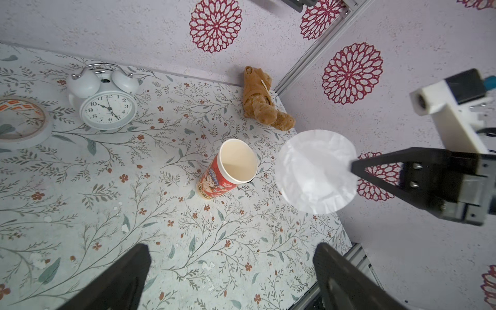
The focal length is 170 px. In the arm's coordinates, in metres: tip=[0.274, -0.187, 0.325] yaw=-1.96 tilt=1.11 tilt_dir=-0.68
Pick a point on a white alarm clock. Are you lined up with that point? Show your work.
White alarm clock: at (100, 89)
Going straight down, the gripper lands at: (152, 265)
Offset right in the picture ≈ -0.161 m
Offset up in the picture ≈ 0.252 m
Picture right, in the arm's axes = (cos(yaw), sin(yaw)) = (cos(-1.96), sin(-1.96)) = (-0.379, -0.925)
Picture up, in the arm's axes = (-sin(yaw), cos(yaw)) = (0.925, -0.379)
Move = offset right · picture right + offset up · picture up = -0.161 · (-0.379, -0.925) + 0.252 · (0.925, -0.379) = (0.294, 0.053) m
Goal = tip + move = (0.274, -0.187) + (0.294, 0.053) = (0.568, -0.134) m
Distance to move = √(0.294² + 0.053²) = 0.299 m
Lined up (within 0.02 m)? 0.299 ≥ 0.02, so no
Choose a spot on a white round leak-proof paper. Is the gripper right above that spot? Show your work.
White round leak-proof paper: at (316, 180)
Going straight down, the gripper lands at: (152, 265)
Offset right in the picture ≈ 0.152 m
Offset up in the picture ≈ 0.088 m
Picture right, in the arm's axes = (cos(yaw), sin(yaw)) = (cos(-1.96), sin(-1.96)) = (-0.379, -0.925)
Picture up, in the arm's axes = (-sin(yaw), cos(yaw)) = (0.925, -0.379)
Move = offset right · picture right + offset up · picture up = 0.152 · (-0.379, -0.925) + 0.088 · (0.925, -0.379) = (0.024, -0.174) m
Goal = tip + move = (0.274, -0.187) + (0.024, -0.174) = (0.298, -0.361) m
Distance to move = √(0.024² + (-0.174)²) = 0.176 m
Lined up (within 0.02 m)? 0.176 ≥ 0.02, so no
